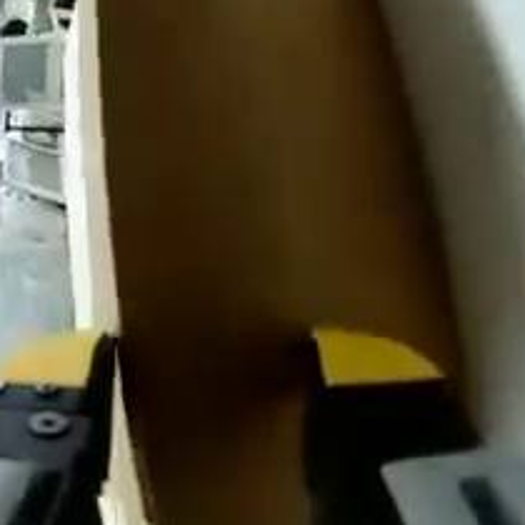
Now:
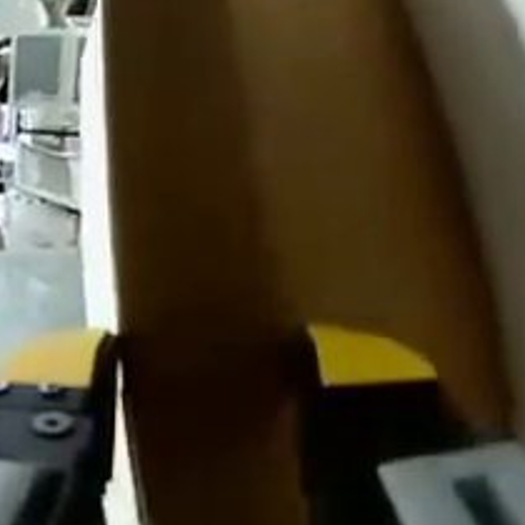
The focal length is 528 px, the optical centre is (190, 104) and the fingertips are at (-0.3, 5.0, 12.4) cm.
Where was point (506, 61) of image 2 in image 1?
[466, 29]
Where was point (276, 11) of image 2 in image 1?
out of view
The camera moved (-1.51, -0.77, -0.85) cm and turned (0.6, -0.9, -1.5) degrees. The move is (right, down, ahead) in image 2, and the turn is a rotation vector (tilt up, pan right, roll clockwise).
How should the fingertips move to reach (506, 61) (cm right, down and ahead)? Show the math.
Match in image 1: (466, 29)
Lens distortion: too large to triangulate
Depth ≈ 16.5 cm
Right of the camera ≈ 11.3 cm
Down from the camera ≈ -1.5 cm
Offset = (right, down, depth) − fingertips = (11.3, -1.5, 16.5) − (-0.3, 5.0, 12.4) = (11.6, -6.5, 4.1) cm
Is that point where the fingertips would close? no
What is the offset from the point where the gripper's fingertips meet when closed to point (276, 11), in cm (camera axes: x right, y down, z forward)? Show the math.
Match in image 1: out of view, so can't triangulate
Depth ≈ 18.5 cm
Right of the camera = (x − centre x) × depth / focal length = (276 − 190) × 18.5 / 528 = 3.0 cm
Down from the camera = (y − centre y) × depth / focal length = (11 − 104) × 18.5 / 528 = -3.3 cm
Offset = (right, down, depth) − fingertips = (3.0, -3.3, 18.5) − (-0.3, 5.0, 12.4) = (3.3, -8.3, 6.1) cm
Is that point where the fingertips would close? no
